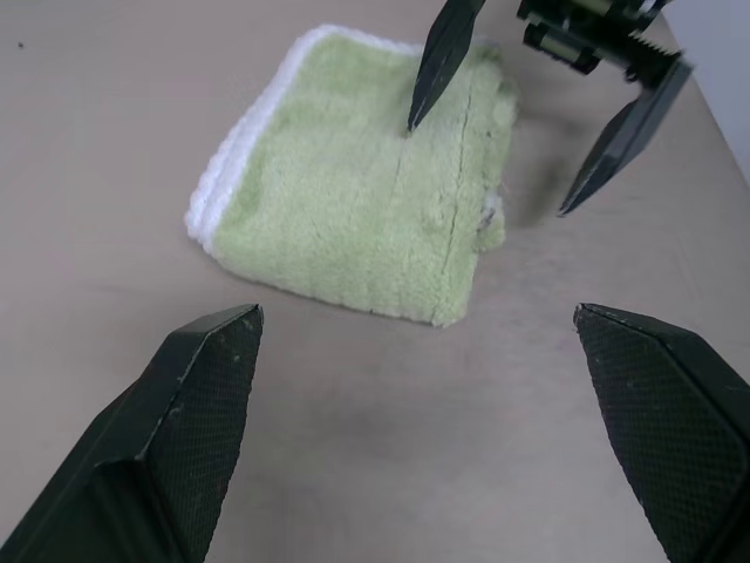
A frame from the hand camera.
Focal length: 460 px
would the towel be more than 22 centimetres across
nope
